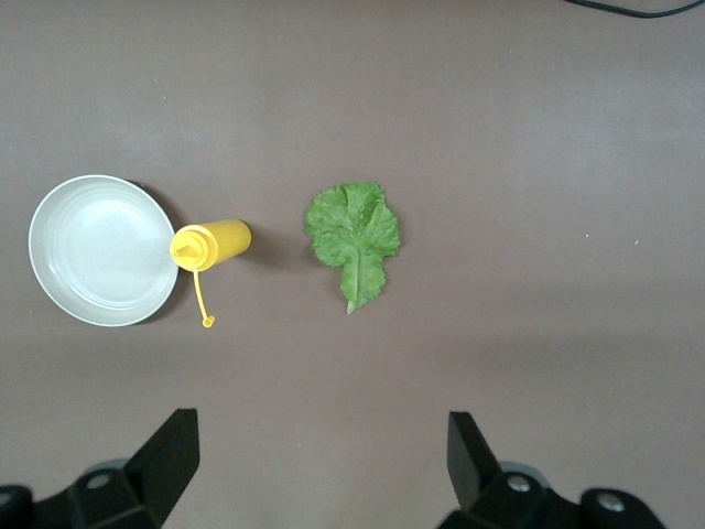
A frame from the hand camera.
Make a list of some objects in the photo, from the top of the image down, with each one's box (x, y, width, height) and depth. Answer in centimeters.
1. white plate: [29, 175, 148, 151]; 56.7 cm
2. green lettuce leaf: [305, 182, 95, 131]; 54.3 cm
3. yellow squeeze bottle: [170, 219, 81, 108]; 41.5 cm

